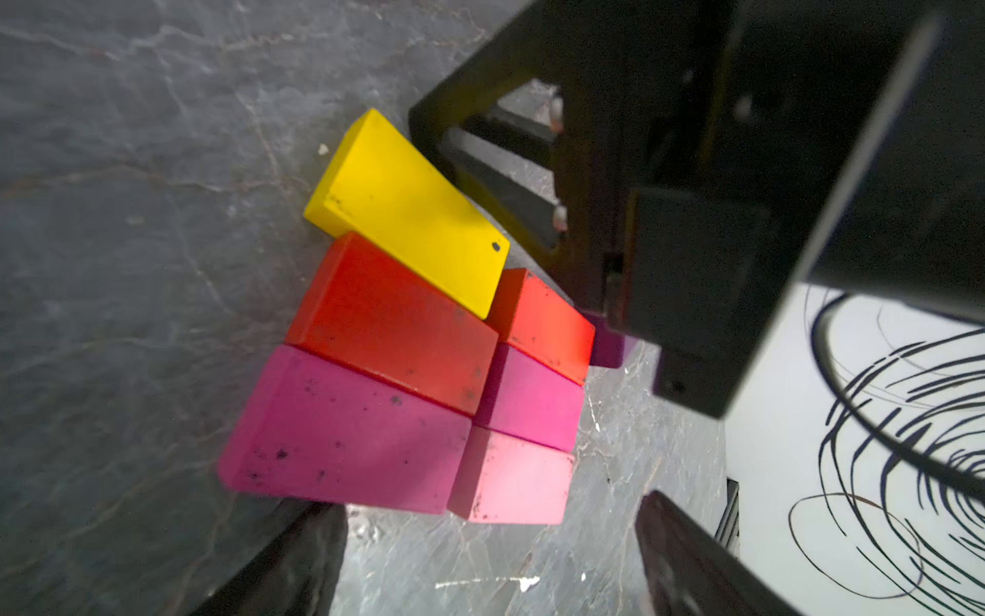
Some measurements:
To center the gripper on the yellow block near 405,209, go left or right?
left

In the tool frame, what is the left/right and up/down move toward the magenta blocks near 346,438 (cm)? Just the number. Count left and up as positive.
3.5, 2.4

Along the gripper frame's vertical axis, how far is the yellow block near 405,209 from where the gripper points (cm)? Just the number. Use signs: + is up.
6.8

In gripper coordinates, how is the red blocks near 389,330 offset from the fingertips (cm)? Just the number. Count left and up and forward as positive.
2.7, 4.2, 1.8

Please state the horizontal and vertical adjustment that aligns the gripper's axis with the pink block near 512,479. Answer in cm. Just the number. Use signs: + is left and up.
-0.9, -2.3

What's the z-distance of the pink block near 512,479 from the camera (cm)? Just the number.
12.9

